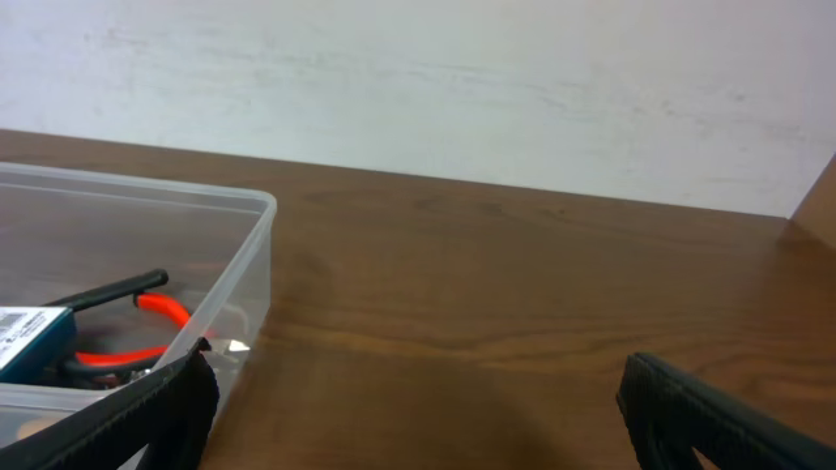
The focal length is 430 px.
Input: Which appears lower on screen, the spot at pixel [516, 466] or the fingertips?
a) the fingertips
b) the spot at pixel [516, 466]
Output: b) the spot at pixel [516, 466]
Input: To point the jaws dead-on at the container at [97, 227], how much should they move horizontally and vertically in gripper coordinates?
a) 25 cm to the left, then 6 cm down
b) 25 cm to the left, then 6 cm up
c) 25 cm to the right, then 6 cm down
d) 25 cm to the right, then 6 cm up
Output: a) 25 cm to the left, then 6 cm down
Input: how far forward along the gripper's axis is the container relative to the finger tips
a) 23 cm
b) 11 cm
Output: a) 23 cm
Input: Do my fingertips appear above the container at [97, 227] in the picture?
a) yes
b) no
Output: b) no
